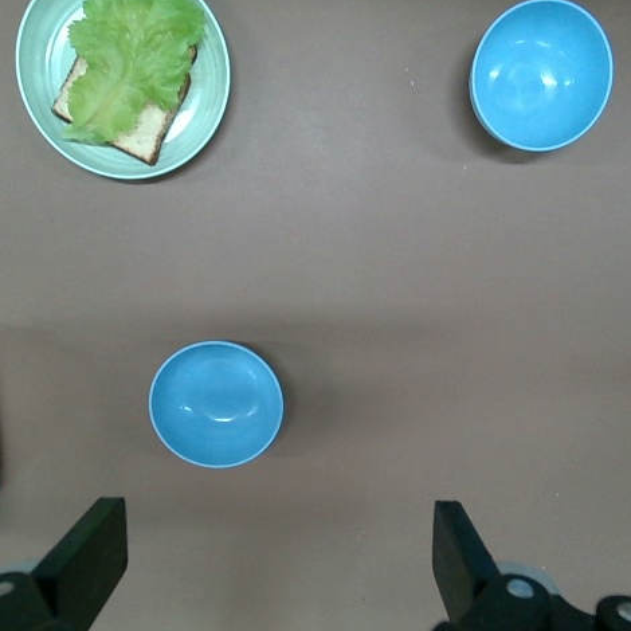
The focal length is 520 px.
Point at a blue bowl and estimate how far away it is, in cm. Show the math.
Pixel: (543, 63)
Edges: (477, 52), (608, 96)
Span in pixels = √((608 − 477)² + (96 − 52)²) = 138 px
Actual span ≈ 12.9 cm
Distance = focal length × actual span / span in pixels = 520 × 12.9 / 138 = 48.6 cm
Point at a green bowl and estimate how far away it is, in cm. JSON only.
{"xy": [44, 53], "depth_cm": 49.4}
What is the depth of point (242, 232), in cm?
54.1
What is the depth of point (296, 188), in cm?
53.4
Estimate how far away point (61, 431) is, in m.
0.58
